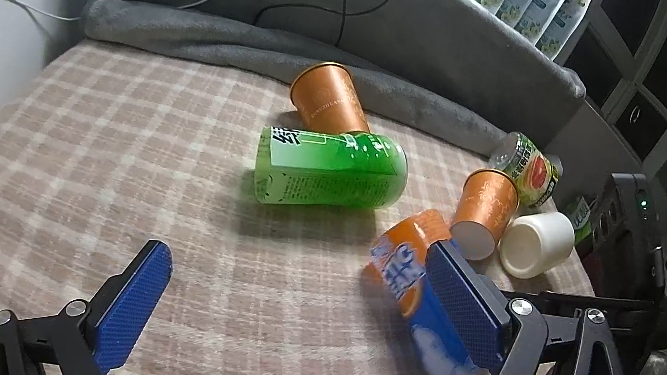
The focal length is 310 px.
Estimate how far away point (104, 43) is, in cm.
32.2
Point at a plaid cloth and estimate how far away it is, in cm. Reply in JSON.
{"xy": [267, 343], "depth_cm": 16.4}
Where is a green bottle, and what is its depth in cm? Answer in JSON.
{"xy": [300, 167], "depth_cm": 21.3}
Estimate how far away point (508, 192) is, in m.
0.267
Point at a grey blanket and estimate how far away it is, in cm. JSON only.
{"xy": [154, 28], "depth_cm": 32.1}
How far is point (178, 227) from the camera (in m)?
0.200
